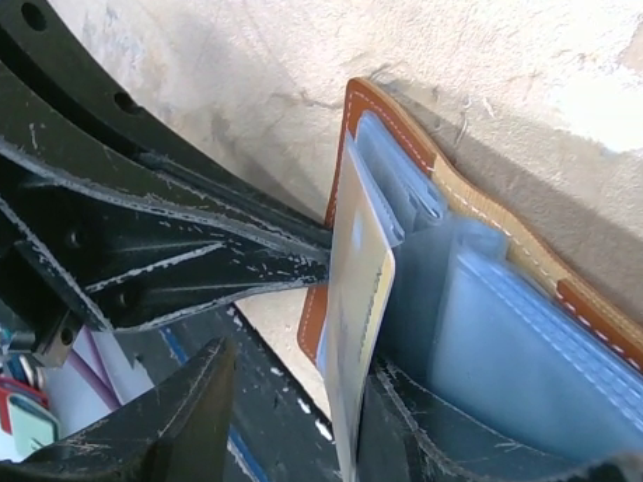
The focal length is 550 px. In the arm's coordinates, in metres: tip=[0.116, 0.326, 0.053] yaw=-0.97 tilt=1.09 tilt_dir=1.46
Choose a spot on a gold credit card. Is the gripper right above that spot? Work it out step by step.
Gold credit card: at (360, 283)
Going straight down, the gripper lands at: (392, 324)
Offset right in the image ~ 0.019 m (measured parallel to the ground, though from here the point appears left of the landing spot)
Offset up in the image ~ 0.022 m
Image right, in the arm's axes = (cos(yaw), sin(yaw)) = (cos(-0.97), sin(-0.97)) = (0.565, -0.825)
Image up, in the arm's axes = (-sin(yaw), cos(yaw)) = (0.825, 0.565)
Move = offset right * image right + offset up * image up = 0.019 * (0.565, -0.825) + 0.022 * (0.825, 0.565) = (0.029, -0.003) m
Goal = tip + move = (0.116, 0.326) + (0.029, -0.003) = (0.145, 0.323) m
Distance to move = sqrt(0.029**2 + (-0.003)**2) = 0.029 m
Lined up (within 0.02 m)? 0.029 >= 0.02, so no
